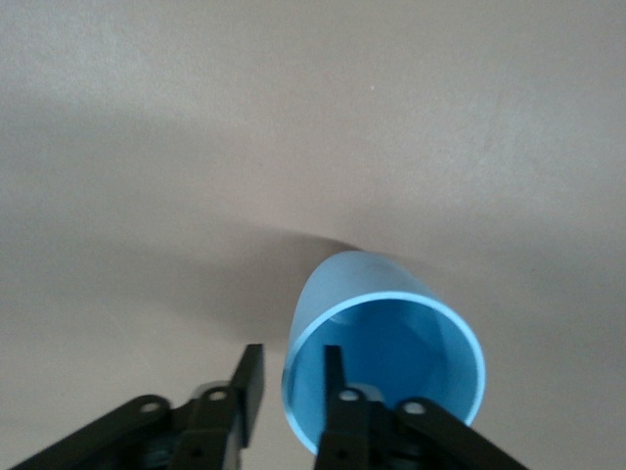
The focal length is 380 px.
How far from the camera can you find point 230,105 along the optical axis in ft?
0.687

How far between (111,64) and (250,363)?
177 millimetres

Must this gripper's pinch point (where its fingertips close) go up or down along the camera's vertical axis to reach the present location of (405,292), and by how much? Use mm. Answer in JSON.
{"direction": "up", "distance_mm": 45}

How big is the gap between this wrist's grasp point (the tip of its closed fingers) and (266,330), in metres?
0.080

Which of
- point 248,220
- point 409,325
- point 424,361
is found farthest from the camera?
point 248,220

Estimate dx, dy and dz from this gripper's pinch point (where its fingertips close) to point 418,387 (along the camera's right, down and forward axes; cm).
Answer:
(5.6, 0.4, 0.5)

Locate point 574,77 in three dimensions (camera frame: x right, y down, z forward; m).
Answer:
(0.144, -0.090, 0.209)

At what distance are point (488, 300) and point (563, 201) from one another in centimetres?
7.4

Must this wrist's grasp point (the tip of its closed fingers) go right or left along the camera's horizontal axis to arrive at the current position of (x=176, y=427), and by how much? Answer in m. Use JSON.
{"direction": "left", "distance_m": 0.030}

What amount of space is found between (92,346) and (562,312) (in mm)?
303

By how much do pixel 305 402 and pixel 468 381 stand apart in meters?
0.062

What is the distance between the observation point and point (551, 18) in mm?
202

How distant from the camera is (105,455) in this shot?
0.092 metres

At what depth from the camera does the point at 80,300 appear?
235 millimetres

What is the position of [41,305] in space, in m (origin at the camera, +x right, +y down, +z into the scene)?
(-0.172, 0.042, 0.235)

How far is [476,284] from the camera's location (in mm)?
236

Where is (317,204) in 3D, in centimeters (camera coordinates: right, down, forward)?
(0.1, -2.1, 22.3)

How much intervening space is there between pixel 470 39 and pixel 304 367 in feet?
0.626

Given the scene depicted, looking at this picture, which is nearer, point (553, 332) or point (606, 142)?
point (606, 142)

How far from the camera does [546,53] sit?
20.6cm

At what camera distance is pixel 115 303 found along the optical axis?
23.6 cm

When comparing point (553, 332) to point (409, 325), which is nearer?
point (409, 325)

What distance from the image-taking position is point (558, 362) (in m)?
0.249

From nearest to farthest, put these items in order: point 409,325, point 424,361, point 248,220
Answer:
point 424,361
point 409,325
point 248,220

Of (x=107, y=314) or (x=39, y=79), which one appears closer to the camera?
(x=39, y=79)

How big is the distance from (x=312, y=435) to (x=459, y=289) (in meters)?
0.139

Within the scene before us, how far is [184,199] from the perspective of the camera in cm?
22.1
